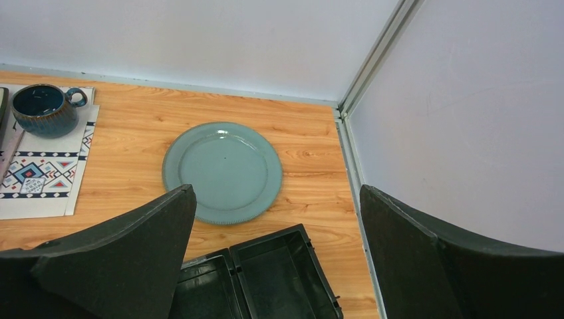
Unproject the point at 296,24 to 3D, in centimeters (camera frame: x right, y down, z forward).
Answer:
(3.5, -26.6, 56.6)

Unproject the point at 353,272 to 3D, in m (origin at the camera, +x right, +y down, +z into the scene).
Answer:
(0.132, 0.204, 0.505)

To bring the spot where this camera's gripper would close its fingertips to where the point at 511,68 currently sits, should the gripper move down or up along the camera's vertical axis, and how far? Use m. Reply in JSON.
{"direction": "up", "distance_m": 0.131}

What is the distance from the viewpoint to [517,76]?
1.144 ft

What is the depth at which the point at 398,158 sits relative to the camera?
557 mm

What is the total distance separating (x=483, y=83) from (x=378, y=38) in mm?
271

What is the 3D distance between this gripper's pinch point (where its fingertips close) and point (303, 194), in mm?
426

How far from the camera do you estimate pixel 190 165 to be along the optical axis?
53.4 centimetres

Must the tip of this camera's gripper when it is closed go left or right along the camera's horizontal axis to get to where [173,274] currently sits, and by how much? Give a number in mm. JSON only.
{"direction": "left", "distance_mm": 38}

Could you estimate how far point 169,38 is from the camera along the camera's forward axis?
0.567m

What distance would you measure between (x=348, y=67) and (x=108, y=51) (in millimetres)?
520

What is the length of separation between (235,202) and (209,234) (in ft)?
0.232

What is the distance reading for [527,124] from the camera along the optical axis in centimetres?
33.5

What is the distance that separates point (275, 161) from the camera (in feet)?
1.879

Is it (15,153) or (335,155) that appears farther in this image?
(335,155)

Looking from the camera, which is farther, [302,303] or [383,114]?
[383,114]

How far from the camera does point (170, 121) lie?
58.9 cm

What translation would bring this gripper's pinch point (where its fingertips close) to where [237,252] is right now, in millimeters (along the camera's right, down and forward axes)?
(-52, 116, 252)

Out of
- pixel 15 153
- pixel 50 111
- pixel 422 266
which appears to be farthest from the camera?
pixel 50 111

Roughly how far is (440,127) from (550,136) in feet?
0.507

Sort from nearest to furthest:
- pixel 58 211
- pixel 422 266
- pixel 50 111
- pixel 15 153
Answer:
pixel 422 266 < pixel 58 211 < pixel 15 153 < pixel 50 111

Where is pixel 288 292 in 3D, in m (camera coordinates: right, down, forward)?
(0.015, 0.216, 0.458)

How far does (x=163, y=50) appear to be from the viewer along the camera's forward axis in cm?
59.1

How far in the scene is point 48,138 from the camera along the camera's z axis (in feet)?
1.653

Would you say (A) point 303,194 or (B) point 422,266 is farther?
(A) point 303,194

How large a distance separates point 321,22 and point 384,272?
55.4cm

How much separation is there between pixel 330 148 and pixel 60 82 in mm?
586
